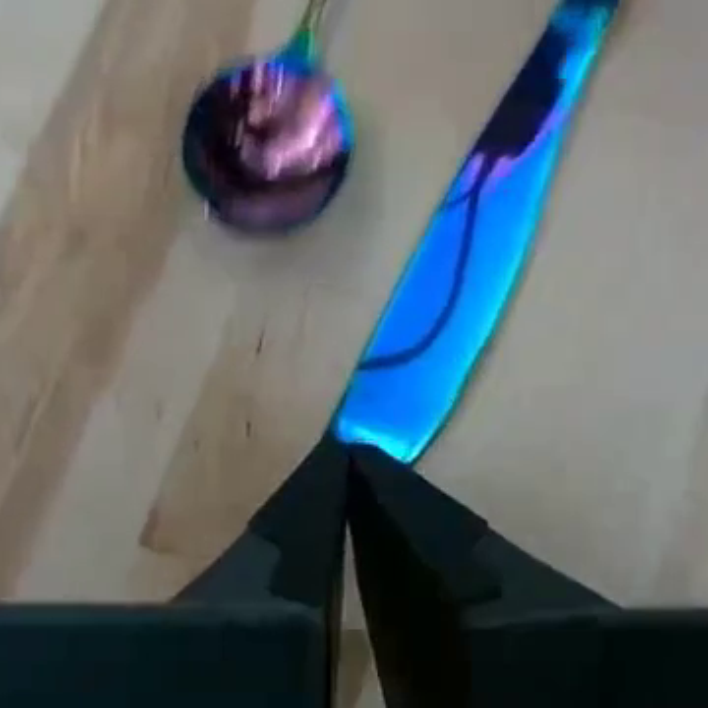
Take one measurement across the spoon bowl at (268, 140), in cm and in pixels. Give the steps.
Physical span: about 3.2 cm
Opposite edges: (201, 195), (339, 89)
Apparent span = sqrt((339 - 201)^2 + (195 - 89)^2) = 174 px
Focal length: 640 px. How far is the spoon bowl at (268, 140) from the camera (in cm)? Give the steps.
Distance from the camera = focal length * physical span / apparent span = 640 * 3.2 / 174 = 11.8 cm
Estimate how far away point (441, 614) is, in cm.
6.0
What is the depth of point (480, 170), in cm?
12.3
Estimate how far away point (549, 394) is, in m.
0.12
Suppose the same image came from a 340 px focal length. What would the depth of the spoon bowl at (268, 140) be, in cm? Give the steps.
Distance from the camera = focal length * physical span / apparent span = 340 * 3.2 / 174 = 6.3 cm
